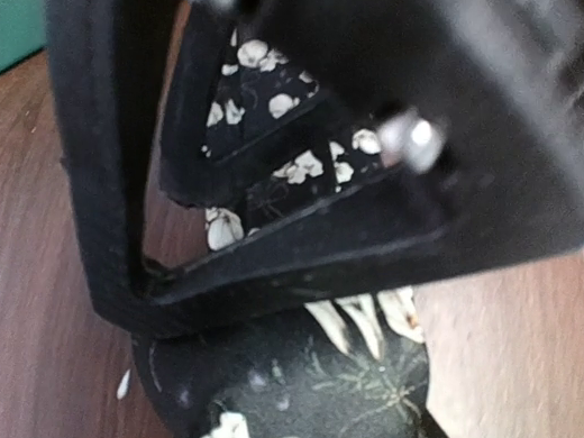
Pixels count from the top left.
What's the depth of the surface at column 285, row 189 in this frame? 13.1 cm
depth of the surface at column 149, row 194 14.3 cm
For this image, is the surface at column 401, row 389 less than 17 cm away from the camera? yes
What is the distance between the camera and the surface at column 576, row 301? 12.2 cm
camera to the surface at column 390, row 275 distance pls 4.6 cm
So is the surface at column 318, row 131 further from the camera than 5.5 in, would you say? no
